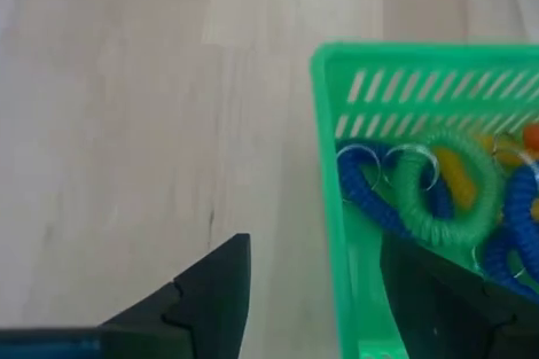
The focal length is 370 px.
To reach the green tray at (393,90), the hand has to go right.
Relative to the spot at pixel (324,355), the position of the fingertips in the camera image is higher.
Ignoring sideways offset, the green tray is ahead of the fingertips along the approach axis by 1.8 in.
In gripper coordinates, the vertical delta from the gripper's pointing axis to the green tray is 1.6 in up.
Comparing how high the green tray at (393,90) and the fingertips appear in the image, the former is higher.
